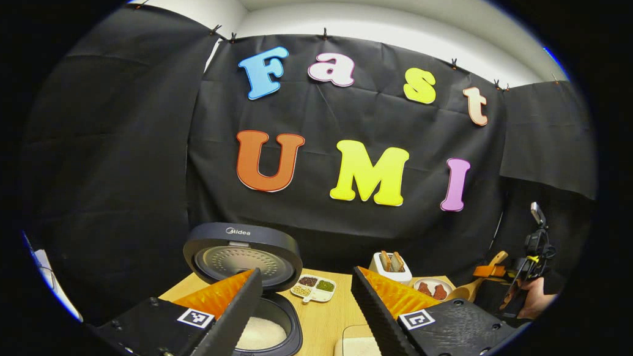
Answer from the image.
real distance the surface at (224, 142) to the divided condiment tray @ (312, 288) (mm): 793
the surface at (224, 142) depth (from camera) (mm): 824
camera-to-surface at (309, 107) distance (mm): 838
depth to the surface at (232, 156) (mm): 833
